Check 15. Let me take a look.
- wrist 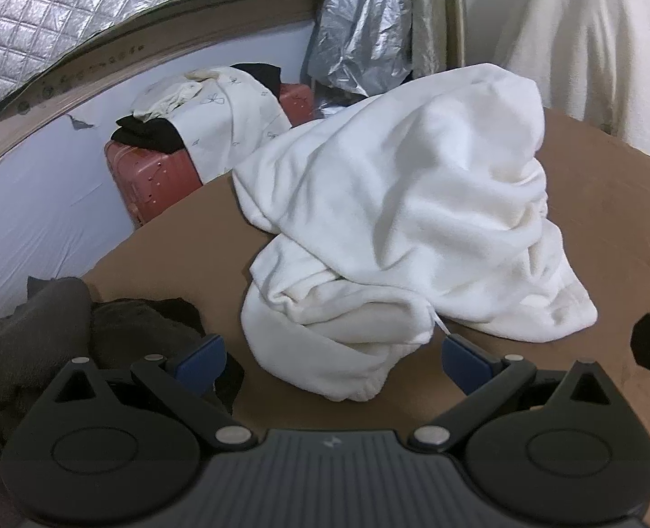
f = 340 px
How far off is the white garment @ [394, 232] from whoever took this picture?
11.5 inches
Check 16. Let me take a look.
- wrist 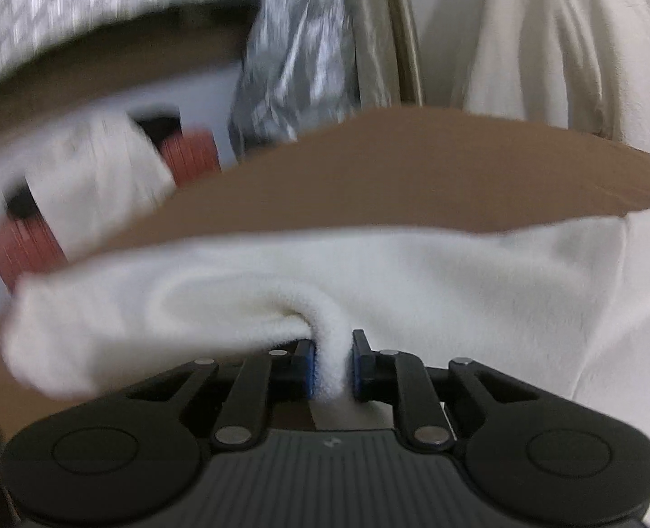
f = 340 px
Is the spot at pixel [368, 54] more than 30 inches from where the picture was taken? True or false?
true
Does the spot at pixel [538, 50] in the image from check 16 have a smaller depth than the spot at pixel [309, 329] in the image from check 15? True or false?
false
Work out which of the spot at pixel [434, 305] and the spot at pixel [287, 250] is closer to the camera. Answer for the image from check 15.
the spot at pixel [434, 305]
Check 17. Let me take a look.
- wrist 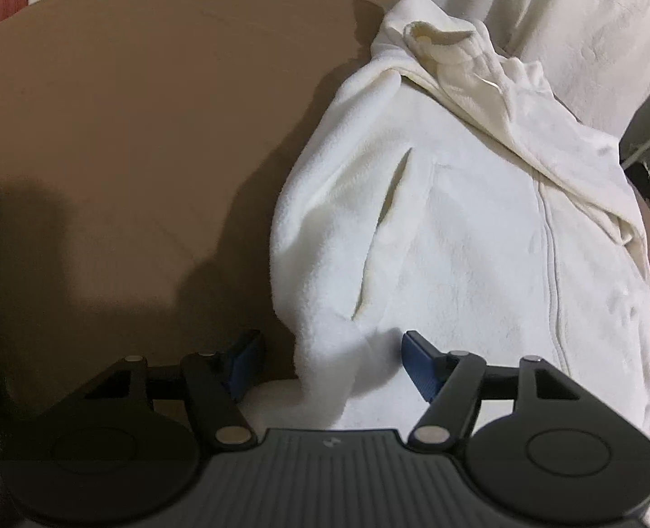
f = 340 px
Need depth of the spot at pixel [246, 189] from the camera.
8.0 inches
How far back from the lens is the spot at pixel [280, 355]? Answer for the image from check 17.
6.6 inches
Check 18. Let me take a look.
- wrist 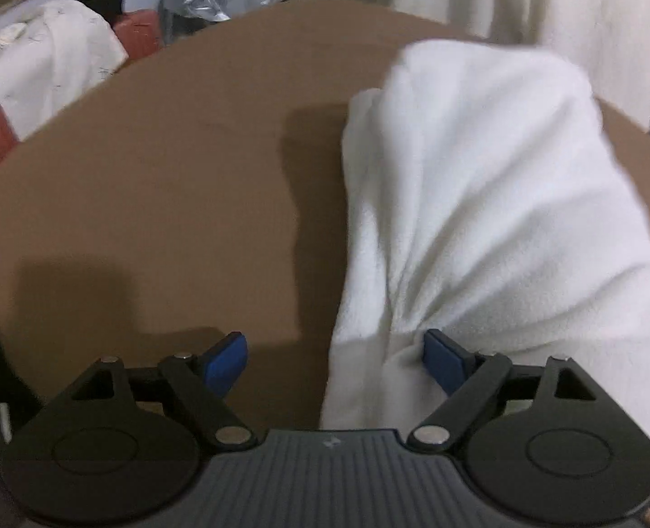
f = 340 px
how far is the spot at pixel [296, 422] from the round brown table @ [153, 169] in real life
8.1 inches
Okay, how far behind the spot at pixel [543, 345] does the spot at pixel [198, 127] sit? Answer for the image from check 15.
9.6 inches
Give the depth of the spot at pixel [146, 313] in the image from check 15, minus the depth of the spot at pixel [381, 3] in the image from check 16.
-23.2 inches
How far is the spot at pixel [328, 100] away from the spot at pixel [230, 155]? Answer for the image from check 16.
13.5 inches
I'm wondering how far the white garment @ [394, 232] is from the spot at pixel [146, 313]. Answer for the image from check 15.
9.2 inches
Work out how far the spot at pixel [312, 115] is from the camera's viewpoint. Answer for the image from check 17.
9.9 inches
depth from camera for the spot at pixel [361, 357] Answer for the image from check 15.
10.5 inches
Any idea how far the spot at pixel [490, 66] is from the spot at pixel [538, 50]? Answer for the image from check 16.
5.8 inches
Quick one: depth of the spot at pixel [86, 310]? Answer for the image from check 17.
5.6 inches
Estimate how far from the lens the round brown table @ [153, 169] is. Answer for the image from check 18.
9.0 inches
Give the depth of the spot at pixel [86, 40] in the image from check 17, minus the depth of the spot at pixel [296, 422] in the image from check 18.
2.7 inches
